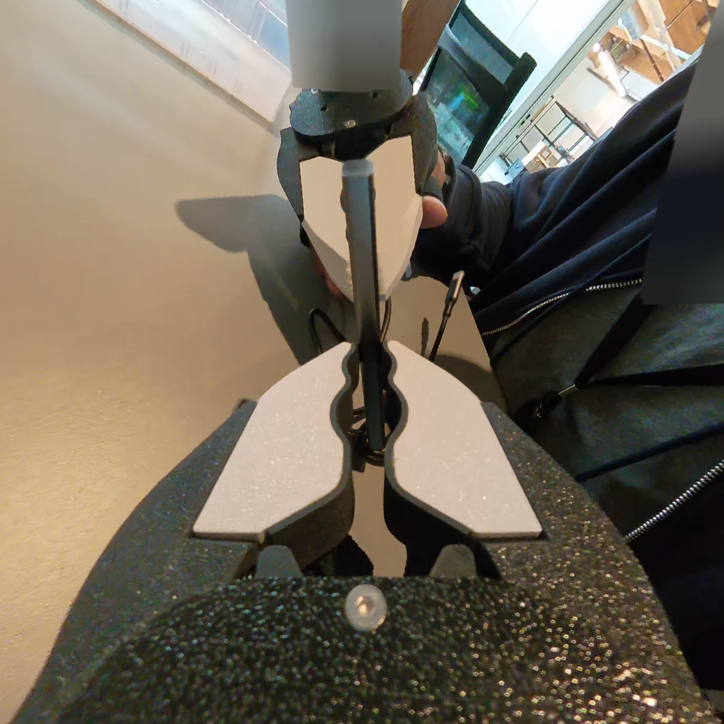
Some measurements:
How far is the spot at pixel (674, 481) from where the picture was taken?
21.2 centimetres.
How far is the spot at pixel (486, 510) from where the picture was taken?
6.4 centimetres.
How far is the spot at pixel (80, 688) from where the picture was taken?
4.4 centimetres.
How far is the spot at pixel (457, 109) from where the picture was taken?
103.0 centimetres.
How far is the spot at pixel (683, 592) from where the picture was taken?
19.2 centimetres.
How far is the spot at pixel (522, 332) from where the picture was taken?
34.6 centimetres.
